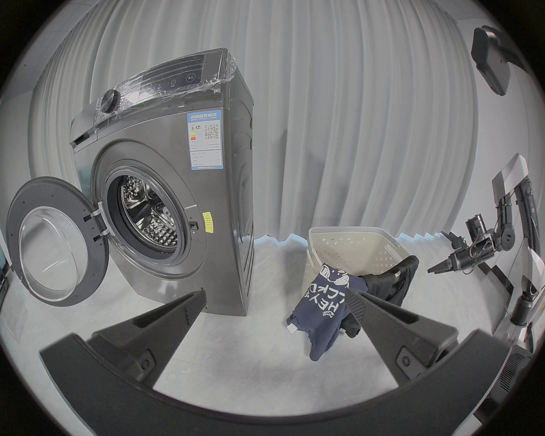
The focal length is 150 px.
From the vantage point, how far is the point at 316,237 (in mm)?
574

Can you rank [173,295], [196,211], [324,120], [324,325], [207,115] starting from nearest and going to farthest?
[207,115], [196,211], [324,325], [173,295], [324,120]

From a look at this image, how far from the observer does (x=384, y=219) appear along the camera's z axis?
93.7cm

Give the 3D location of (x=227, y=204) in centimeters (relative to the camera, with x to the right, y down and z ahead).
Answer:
(-9.4, -2.7, 30.3)

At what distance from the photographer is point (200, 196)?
0.29 meters

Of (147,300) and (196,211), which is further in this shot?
(147,300)

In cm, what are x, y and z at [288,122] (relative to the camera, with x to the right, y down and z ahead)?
(8.4, -47.6, 65.5)

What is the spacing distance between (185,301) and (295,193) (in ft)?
2.93

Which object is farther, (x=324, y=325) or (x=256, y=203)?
(x=256, y=203)

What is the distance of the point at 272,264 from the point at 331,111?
909 millimetres

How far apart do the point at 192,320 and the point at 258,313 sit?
61.5cm

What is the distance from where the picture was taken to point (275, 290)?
2.270ft

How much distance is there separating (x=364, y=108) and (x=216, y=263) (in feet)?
3.23

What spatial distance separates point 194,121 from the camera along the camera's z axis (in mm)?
220

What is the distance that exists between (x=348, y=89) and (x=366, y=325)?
983mm

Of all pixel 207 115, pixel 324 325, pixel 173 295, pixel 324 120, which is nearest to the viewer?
pixel 207 115

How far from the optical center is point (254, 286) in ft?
2.32

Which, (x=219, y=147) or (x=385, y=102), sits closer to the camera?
(x=219, y=147)

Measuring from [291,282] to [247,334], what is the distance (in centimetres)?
34.1

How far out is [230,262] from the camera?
1.250 ft

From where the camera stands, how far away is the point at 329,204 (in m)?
0.91

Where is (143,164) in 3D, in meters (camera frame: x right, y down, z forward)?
(-0.300, -0.125, 0.264)

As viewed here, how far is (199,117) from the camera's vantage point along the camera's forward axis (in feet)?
0.71
